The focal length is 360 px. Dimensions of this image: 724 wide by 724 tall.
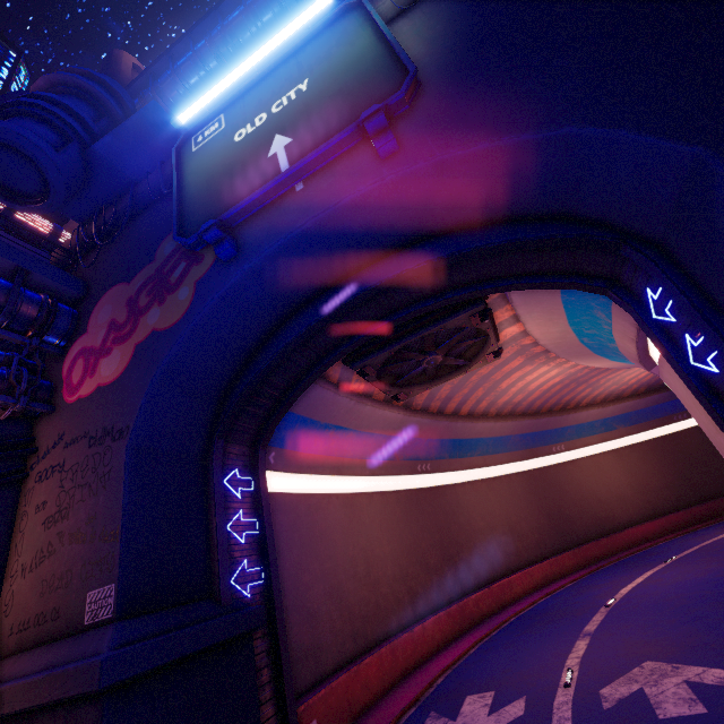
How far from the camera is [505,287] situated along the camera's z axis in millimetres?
11477

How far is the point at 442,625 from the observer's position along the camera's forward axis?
59.3 feet

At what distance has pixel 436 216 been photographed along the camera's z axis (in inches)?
386

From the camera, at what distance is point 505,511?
2733cm

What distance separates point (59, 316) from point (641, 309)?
708 inches

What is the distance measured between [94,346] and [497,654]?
62.1 ft

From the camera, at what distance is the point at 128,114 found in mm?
15820

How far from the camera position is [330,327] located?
12391 mm

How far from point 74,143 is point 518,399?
28309mm

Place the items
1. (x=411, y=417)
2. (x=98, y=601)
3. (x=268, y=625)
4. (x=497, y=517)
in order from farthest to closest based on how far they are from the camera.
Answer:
(x=497, y=517), (x=411, y=417), (x=268, y=625), (x=98, y=601)

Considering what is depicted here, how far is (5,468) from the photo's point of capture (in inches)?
418

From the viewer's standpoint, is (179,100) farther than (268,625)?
Yes

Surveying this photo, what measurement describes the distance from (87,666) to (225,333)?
305 inches

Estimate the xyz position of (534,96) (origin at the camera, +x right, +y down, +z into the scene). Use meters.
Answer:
(3.58, -5.50, 7.51)

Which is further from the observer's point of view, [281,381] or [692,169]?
[281,381]

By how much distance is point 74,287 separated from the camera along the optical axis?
1303cm

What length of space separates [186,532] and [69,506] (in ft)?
9.98

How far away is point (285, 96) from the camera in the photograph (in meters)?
10.7

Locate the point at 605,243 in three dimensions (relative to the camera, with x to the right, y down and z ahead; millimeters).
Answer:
(5745, -2786, 8531)

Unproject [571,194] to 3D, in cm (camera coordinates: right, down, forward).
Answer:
(477, -382, 823)

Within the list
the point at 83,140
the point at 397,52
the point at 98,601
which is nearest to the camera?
the point at 98,601

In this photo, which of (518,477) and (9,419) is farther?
(518,477)

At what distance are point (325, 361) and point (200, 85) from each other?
109ft
